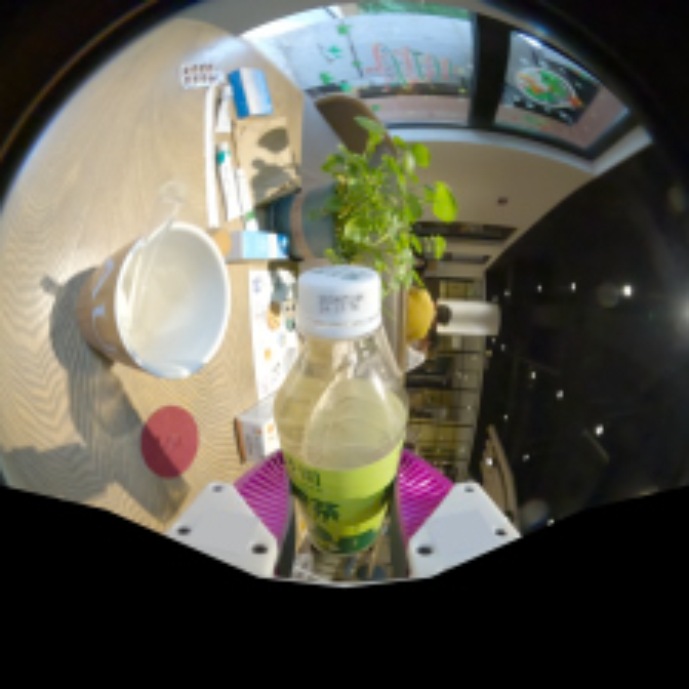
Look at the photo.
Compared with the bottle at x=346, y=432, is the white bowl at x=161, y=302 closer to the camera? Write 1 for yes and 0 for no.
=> 0
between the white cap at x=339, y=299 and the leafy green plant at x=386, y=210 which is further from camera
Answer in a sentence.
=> Ranking the white cap at x=339, y=299 and the leafy green plant at x=386, y=210 by depth, the farther comes out as the leafy green plant.
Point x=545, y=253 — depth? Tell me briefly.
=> Looking through the camera, point x=545, y=253 is about 2.773 metres away.
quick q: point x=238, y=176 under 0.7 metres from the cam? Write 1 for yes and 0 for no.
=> 1
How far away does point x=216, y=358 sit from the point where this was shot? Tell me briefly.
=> The camera's distance to point x=216, y=358 comes out to 0.323 metres.
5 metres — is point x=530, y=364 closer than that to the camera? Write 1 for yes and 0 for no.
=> 1
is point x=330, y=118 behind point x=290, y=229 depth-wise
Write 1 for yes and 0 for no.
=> 1
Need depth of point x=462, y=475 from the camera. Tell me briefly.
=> The distance between the lens and point x=462, y=475 is 6.096 metres.
